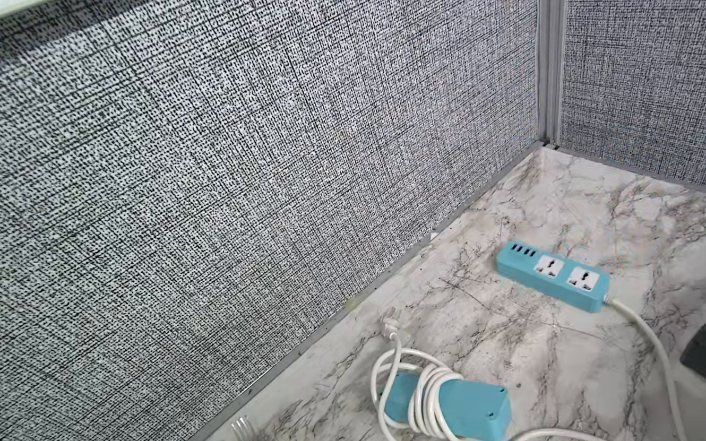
1. Which has the lower depth value, the spot at (x=612, y=224) or the spot at (x=62, y=385)?
(A) the spot at (x=62, y=385)
(B) the spot at (x=612, y=224)
A
2. How far off is the spot at (x=615, y=75) from whoever took this picture?
(A) 0.61 m
(B) 1.05 m
A
3. Which is the far one, the spot at (x=238, y=196) or the spot at (x=580, y=200)?
(A) the spot at (x=580, y=200)
(B) the spot at (x=238, y=196)
A
4. how far is the spot at (x=612, y=224) from the spot at (x=509, y=412) in real life
(A) 0.12 m
(B) 0.36 m
(C) 0.21 m
(D) 0.63 m
B
